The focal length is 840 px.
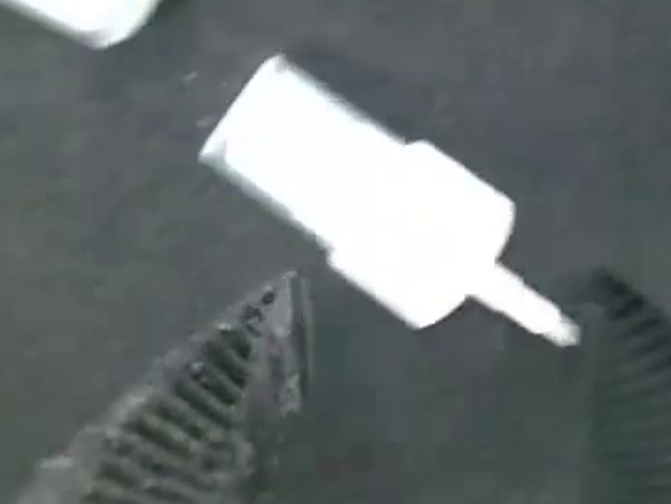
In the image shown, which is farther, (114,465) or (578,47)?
(578,47)

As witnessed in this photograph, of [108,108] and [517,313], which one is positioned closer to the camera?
[108,108]

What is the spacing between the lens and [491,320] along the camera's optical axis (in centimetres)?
15.4

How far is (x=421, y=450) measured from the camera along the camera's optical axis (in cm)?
16.2

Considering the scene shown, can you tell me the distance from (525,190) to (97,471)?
0.273 ft

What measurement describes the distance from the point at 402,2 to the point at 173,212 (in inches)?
1.88

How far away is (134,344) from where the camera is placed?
0.139 meters

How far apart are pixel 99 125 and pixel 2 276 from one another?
0.089ft

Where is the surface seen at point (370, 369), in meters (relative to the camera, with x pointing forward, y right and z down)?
(0.152, 0.006, 0.021)

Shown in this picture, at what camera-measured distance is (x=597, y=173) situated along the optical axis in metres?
0.146

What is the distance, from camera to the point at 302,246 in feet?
0.456

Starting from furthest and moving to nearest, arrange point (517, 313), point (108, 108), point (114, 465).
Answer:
point (517, 313) > point (108, 108) > point (114, 465)

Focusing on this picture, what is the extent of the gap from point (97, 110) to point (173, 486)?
0.184 ft

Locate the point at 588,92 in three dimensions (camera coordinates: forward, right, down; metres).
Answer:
(0.139, 0.043, -0.027)

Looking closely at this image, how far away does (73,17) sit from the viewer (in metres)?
0.112

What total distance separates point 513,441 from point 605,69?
7.4 cm

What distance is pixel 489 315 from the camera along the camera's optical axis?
15.3cm

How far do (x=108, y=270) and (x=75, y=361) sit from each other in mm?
16

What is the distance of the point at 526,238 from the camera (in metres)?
0.148

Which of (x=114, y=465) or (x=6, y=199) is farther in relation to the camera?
(x=6, y=199)

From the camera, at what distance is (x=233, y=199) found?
13.3 cm

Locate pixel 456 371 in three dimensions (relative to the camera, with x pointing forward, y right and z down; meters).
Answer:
(0.156, 0.022, 0.022)

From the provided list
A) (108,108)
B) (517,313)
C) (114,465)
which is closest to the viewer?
(114,465)
